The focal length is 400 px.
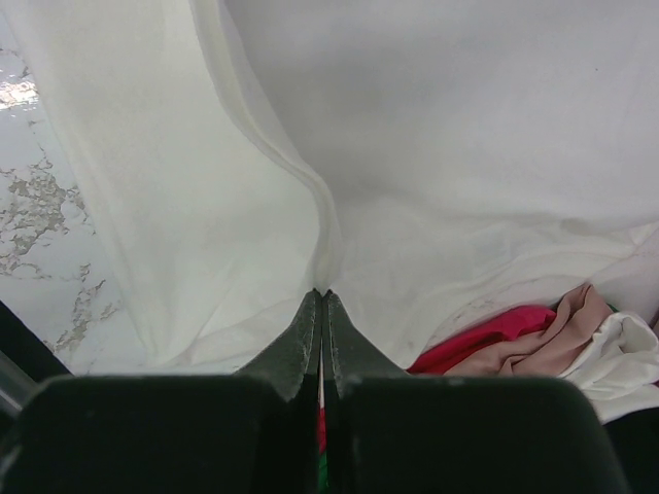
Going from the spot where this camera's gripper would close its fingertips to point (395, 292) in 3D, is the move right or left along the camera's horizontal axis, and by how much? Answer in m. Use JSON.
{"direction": "right", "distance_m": 0.044}

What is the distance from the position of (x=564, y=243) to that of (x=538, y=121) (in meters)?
0.097

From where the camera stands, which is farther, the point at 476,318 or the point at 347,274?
the point at 476,318

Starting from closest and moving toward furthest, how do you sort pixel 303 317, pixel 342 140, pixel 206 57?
pixel 303 317, pixel 206 57, pixel 342 140

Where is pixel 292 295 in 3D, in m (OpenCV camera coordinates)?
(-0.021, 0.029, 0.240)

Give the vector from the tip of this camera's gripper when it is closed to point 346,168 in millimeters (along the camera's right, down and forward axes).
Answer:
(11, -60, 52)

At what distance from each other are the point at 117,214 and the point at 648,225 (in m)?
0.328

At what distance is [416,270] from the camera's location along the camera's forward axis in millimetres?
247

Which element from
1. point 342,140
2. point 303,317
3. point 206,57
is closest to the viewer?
point 303,317

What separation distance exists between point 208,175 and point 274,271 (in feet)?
0.221

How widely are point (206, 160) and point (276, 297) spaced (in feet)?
0.302

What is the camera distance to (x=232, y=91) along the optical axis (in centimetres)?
16.7

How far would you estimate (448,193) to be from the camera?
22.1 cm

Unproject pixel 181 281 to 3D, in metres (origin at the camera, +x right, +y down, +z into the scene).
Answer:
(-0.080, 0.018, 0.220)

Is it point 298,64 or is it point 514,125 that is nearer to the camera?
point 298,64

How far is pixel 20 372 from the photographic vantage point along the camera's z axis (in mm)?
241

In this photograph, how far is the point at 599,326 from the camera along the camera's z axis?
0.949 ft

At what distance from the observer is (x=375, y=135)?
0.193 m

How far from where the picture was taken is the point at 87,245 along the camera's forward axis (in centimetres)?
19.5

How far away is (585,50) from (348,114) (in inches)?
4.65

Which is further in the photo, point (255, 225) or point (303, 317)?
point (255, 225)

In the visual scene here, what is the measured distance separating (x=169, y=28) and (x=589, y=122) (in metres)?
0.209

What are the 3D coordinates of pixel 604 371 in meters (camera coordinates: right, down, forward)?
(0.190, 0.085, 0.273)

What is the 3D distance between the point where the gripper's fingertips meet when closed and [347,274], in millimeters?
90

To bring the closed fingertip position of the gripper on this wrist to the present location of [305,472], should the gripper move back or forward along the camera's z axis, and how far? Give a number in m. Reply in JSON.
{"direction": "back", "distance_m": 0.083}

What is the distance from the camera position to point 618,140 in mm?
221

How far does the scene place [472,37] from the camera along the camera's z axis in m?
0.175
